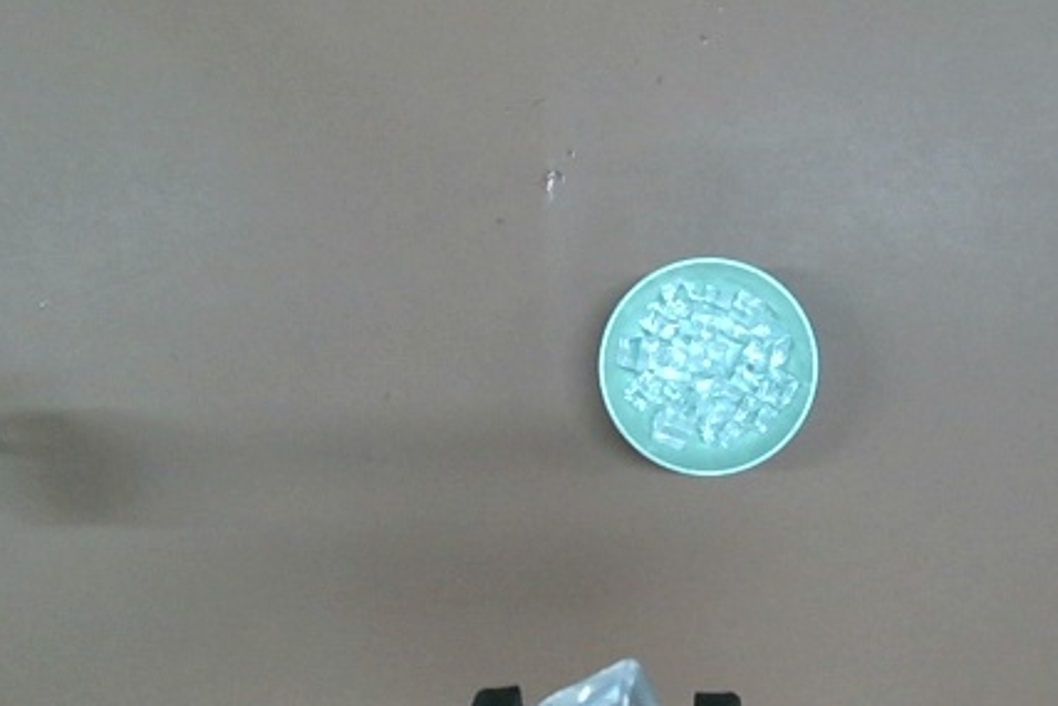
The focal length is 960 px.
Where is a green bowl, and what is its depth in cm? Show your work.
Location: (699, 461)
Edge pixels: (598, 366), (818, 366)
Apparent size = 818 − 598 = 220 px
Real size ≈ 13.7 cm
Distance from the camera = focal length × real size / apparent size = 960 × 13.7 / 220 = 59.8 cm
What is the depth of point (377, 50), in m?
0.63
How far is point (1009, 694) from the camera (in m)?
0.66
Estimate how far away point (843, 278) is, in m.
0.63
